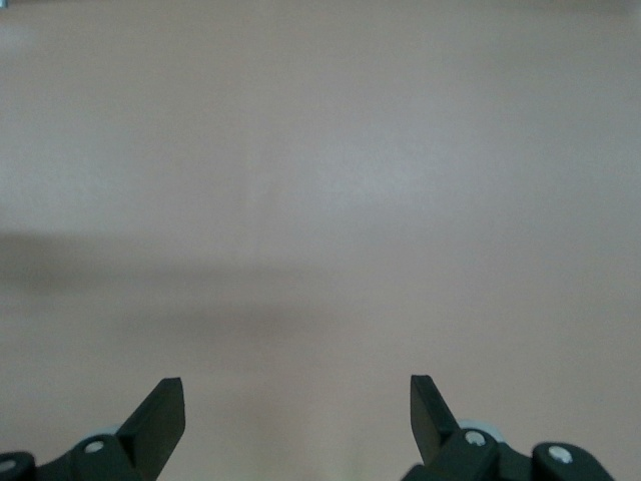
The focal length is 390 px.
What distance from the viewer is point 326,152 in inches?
26.92

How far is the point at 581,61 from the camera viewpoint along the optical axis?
0.667 m

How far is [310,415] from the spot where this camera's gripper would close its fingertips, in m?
0.621

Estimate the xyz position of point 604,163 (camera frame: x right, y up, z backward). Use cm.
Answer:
(49.9, 13.9, -68.1)

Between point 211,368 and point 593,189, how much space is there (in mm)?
764

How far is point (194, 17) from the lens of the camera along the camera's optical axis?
0.666 m

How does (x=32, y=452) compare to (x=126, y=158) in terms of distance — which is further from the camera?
(x=32, y=452)

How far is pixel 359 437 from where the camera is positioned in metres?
0.728

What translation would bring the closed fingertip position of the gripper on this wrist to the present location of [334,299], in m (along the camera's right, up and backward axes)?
(0.031, -0.044, -0.542)

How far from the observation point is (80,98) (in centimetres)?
67.9

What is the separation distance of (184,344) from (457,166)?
590 mm

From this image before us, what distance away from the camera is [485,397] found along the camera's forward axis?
0.719 metres

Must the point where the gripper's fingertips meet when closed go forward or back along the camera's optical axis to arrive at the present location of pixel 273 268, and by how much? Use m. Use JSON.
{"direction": "forward", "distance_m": 0.538}

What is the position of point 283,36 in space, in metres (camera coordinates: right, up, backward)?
(-0.068, 0.356, -0.668)

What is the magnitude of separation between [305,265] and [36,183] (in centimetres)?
50.7

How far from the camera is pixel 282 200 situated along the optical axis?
69.1 centimetres

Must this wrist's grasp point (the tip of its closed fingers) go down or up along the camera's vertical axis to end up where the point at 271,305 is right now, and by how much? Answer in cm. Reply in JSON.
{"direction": "down", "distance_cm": 5.5}

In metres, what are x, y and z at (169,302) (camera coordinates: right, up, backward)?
(-0.281, -0.110, -0.708)

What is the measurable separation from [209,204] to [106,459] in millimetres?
624

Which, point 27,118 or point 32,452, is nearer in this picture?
point 27,118

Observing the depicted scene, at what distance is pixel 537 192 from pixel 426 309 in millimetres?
287

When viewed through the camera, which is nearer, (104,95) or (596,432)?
(104,95)

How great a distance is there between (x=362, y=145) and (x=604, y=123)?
42.8 cm

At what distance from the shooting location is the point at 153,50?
0.671 m

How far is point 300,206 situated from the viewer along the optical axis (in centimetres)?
69.2
